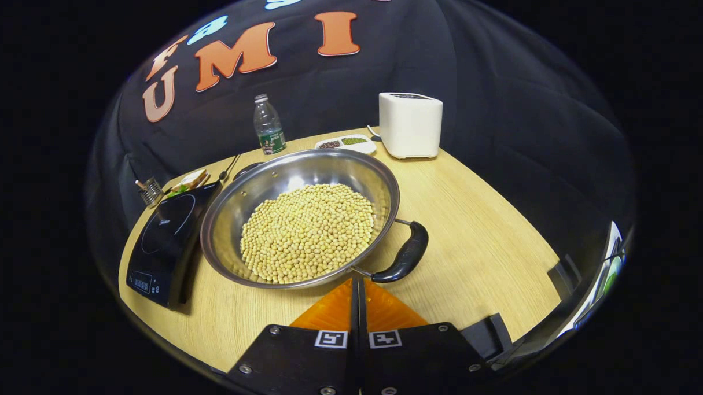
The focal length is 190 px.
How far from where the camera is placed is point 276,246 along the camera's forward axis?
0.727 feet

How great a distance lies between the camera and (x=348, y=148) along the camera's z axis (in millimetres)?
479

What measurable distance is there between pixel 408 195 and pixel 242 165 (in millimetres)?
539

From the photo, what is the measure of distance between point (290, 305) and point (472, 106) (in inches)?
37.27

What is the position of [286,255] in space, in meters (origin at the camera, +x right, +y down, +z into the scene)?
(-0.081, 0.081, 0.209)

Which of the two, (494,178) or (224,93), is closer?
(224,93)

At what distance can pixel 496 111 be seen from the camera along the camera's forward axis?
0.496m

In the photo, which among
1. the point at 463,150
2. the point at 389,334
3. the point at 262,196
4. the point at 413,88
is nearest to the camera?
the point at 389,334

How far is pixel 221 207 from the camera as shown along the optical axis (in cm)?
23.0

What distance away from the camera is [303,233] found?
0.779ft

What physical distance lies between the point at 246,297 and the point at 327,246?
0.135 metres

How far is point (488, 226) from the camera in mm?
225

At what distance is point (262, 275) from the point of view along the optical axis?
18.3 cm

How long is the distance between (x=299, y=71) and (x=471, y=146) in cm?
82.6

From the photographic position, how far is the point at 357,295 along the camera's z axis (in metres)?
0.112

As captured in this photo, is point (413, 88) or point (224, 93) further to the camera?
point (413, 88)

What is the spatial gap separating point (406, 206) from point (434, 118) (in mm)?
235

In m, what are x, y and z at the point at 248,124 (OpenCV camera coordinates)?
(-0.421, -0.341, 0.611)

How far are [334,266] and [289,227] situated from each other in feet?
0.316

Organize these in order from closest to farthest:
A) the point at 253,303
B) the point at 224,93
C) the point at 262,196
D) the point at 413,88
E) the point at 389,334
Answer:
the point at 389,334, the point at 253,303, the point at 262,196, the point at 224,93, the point at 413,88

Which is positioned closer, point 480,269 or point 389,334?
point 389,334

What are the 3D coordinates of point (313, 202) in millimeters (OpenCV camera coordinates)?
(-60, 9, 284)

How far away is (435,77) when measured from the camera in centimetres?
58.0
